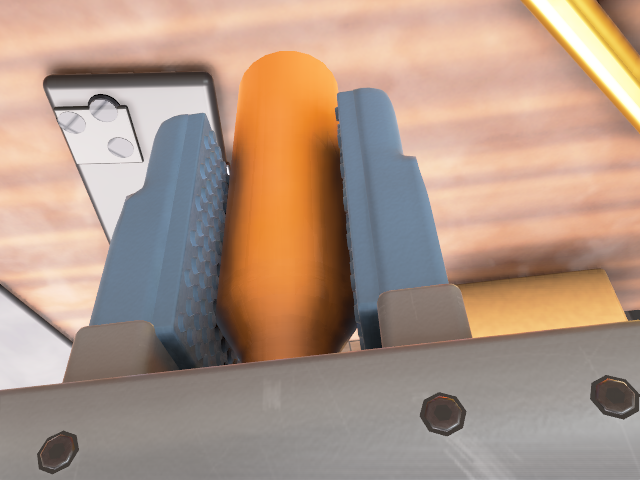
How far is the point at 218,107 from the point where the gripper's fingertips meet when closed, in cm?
15.5

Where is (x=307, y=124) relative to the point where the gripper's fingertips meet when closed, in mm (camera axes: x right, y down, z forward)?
(5, -9, -7)

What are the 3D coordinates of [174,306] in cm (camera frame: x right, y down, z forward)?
(-2.2, 1.0, 8.6)

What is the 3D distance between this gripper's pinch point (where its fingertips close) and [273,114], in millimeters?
13

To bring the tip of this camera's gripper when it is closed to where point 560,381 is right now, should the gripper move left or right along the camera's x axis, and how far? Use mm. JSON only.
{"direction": "right", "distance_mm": 33}

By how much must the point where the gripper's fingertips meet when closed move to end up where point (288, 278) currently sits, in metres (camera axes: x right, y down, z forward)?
(0.002, 0.022, -0.036)

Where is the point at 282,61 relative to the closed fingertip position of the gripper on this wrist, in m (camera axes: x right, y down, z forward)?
(-0.002, -0.027, 0.008)

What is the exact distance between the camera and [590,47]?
23.8cm

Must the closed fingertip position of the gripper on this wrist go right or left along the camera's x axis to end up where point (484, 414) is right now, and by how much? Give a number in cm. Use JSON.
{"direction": "right", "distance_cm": 2.5}

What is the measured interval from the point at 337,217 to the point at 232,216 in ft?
0.066

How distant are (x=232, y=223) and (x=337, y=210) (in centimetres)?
2.0

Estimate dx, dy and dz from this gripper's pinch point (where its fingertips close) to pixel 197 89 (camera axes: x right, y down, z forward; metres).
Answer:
(-0.047, -0.050, 0.124)

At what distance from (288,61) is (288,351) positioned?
77 millimetres

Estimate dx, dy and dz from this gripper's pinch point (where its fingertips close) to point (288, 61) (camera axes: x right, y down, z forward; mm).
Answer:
(0, -27, 8)

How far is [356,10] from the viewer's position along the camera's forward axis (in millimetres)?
239

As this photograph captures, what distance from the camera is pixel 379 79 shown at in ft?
0.867

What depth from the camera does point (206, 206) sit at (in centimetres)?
10.9

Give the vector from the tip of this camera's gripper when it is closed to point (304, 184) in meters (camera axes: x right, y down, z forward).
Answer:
(0.004, 0.005, -0.020)

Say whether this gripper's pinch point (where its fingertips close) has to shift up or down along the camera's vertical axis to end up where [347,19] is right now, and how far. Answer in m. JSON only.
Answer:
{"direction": "up", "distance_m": 0.076}

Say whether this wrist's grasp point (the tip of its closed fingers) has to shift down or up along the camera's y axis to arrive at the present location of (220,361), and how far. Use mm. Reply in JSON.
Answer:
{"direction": "down", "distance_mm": 37}
